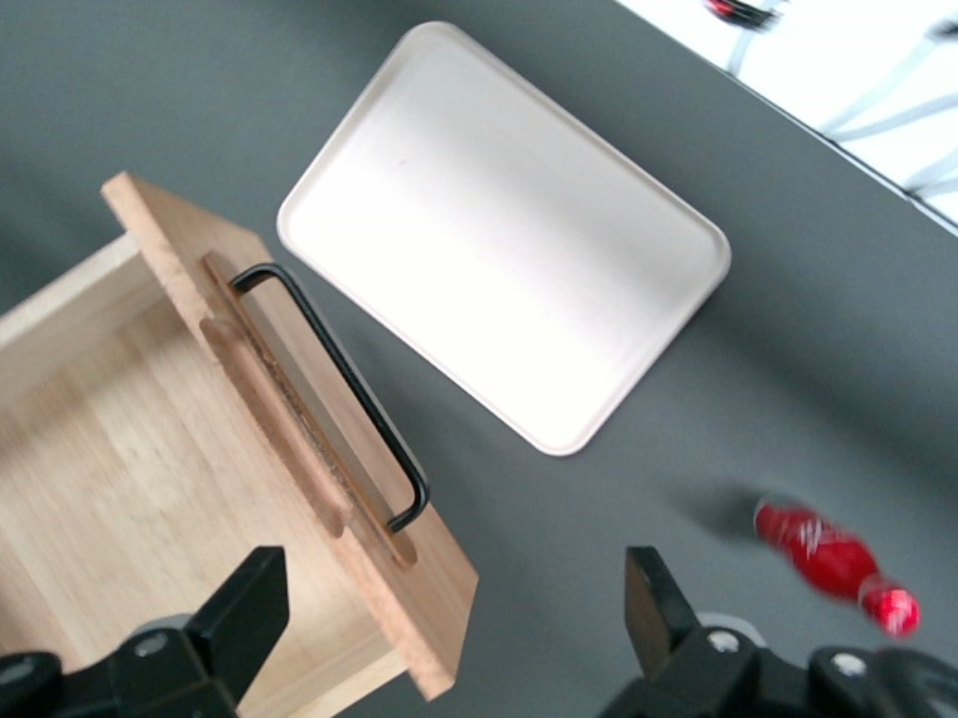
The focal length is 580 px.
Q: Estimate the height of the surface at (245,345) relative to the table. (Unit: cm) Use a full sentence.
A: Relative to the table, the height of the surface at (245,345) is 28.1cm.
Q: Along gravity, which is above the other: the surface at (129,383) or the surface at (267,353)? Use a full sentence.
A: Of the surface at (129,383) and the surface at (267,353), the surface at (267,353) is higher.
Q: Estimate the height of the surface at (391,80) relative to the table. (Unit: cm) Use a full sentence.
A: Relative to the table, the height of the surface at (391,80) is 0.0cm.
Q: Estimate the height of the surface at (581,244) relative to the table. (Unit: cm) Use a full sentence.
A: The surface at (581,244) is 0.0cm above the table.
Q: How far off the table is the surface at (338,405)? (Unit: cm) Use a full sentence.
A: Measured up from the table, the surface at (338,405) is at 24.0cm.
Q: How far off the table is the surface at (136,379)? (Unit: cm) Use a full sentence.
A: The surface at (136,379) is 20.5cm above the table.
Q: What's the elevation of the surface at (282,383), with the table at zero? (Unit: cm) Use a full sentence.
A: Measured up from the table, the surface at (282,383) is at 27.3cm.
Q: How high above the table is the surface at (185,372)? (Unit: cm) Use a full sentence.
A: Measured up from the table, the surface at (185,372) is at 20.5cm.
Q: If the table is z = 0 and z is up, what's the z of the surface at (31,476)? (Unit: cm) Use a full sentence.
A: The surface at (31,476) is 20.3cm above the table.
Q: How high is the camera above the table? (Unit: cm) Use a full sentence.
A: The lens's height over the table is 57.2cm.
